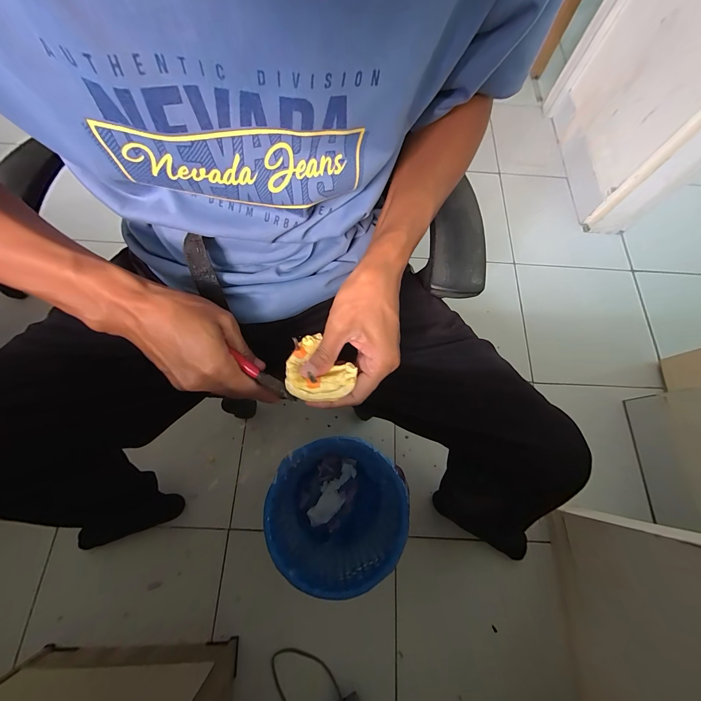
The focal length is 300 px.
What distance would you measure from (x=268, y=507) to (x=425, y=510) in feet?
1.394

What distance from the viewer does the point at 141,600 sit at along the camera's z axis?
2.207ft

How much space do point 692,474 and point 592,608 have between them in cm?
39.1

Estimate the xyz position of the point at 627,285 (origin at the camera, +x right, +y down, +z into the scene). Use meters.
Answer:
(0.953, -0.223, 1.029)

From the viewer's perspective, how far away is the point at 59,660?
2.016ft

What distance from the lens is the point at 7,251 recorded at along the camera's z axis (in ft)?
0.721

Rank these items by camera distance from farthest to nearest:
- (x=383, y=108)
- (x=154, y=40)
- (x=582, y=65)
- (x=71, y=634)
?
(x=582, y=65)
(x=71, y=634)
(x=383, y=108)
(x=154, y=40)

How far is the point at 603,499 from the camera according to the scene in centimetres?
88.4

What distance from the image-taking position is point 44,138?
20.7 cm

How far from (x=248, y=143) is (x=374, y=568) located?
2.031 feet

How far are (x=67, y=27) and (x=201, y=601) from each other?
913 mm

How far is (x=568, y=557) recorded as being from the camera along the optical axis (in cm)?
67.8

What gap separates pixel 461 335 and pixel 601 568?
0.620m

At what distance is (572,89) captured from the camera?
3.772 ft

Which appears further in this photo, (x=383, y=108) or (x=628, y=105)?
(x=628, y=105)

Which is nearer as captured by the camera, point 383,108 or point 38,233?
point 383,108

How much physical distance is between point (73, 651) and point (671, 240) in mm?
2390

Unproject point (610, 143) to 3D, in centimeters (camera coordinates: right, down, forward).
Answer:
(83.0, -66.1, 95.4)

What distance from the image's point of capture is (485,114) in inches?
12.02

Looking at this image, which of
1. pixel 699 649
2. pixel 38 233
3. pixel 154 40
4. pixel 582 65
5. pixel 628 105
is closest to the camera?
pixel 154 40

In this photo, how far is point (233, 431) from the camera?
80.1 centimetres

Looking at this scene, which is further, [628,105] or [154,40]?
[628,105]

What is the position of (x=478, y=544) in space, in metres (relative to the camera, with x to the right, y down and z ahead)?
(0.321, 0.485, 0.747)
